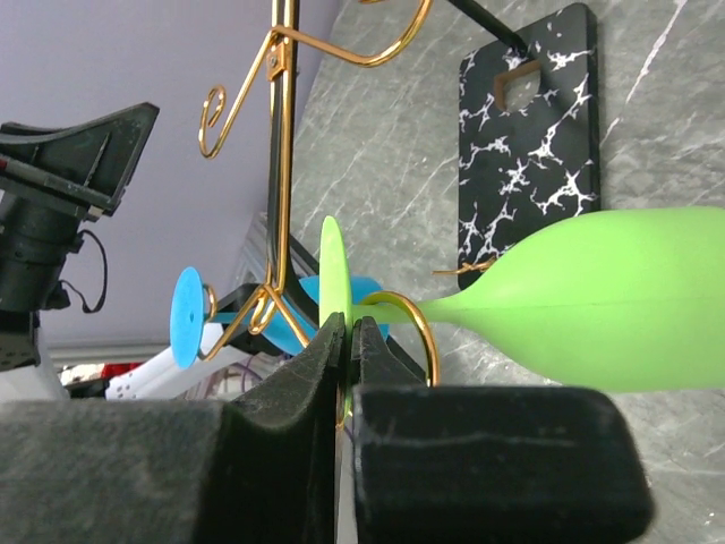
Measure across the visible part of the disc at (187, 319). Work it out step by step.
Physical size: about 7.3 cm
Endpoints: (187, 268), (187, 367)
Size in the image = 367 - 268 = 99 px
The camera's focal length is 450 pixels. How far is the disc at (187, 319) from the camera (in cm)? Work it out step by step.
Distance from the camera = focal length * physical size / size in the image = 450 * 7.3 / 99 = 33.2 cm
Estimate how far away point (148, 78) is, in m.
0.64
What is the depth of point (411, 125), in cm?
56.3
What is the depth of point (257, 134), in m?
0.78
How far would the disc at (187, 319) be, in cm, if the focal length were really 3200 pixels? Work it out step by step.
Distance from the camera = focal length * physical size / size in the image = 3200 * 7.3 / 99 = 236.0 cm
